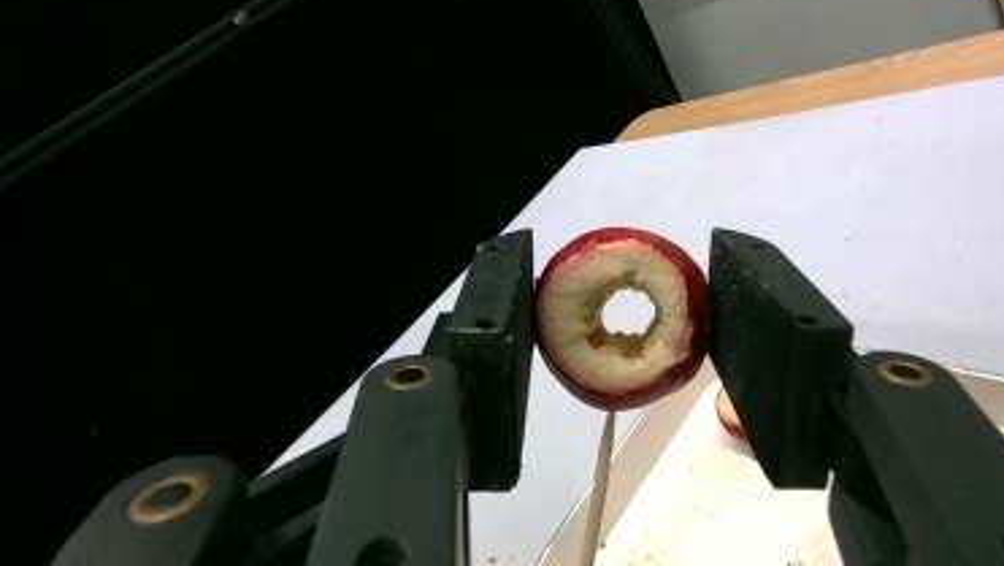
how wide would u say the round red-skinned fruit slice at (618, 369) is
Answer in a sentence.
It's about 2.4 cm across.
